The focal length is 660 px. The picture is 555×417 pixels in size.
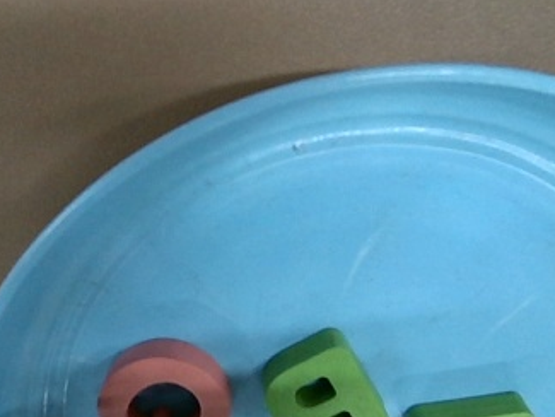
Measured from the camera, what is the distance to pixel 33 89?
136 mm

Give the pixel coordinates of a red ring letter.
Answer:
[164, 405]

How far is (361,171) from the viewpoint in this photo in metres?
0.15

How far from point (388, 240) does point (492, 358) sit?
45mm

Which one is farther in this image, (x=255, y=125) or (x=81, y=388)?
(x=81, y=388)

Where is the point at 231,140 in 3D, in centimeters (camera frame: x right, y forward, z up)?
(-0.9, 13.3, 1.4)

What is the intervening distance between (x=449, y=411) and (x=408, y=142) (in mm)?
73

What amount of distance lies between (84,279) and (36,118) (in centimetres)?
3.8

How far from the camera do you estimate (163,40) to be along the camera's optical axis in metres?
0.14

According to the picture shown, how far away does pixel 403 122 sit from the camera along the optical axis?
0.14 m

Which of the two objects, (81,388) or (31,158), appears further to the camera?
(81,388)

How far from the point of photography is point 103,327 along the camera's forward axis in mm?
157

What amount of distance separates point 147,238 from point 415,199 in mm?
62

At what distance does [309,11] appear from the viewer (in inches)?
5.46

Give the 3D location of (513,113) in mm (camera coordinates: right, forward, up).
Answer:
(47, 139, 19)

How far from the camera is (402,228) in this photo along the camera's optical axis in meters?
0.16

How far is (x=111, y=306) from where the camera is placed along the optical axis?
0.15 m
